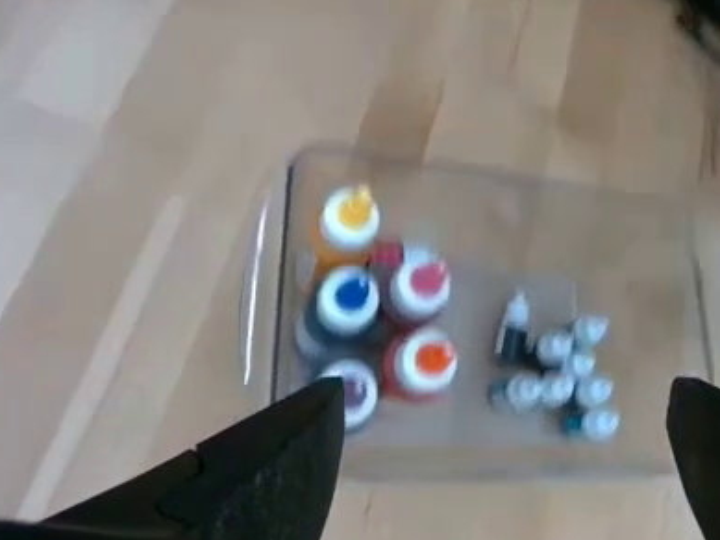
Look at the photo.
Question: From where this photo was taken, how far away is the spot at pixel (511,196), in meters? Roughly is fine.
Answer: approximately 0.44 m

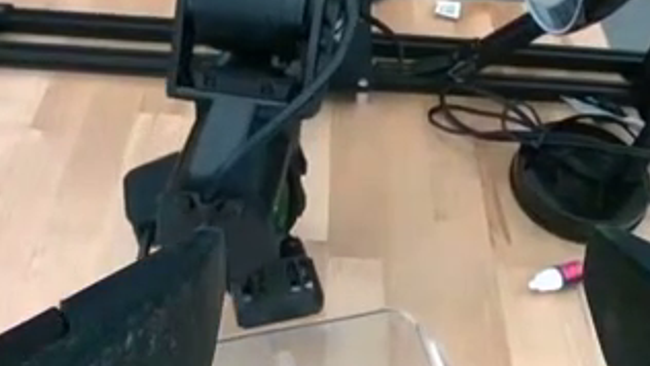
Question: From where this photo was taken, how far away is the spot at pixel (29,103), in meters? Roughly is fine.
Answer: approximately 0.66 m

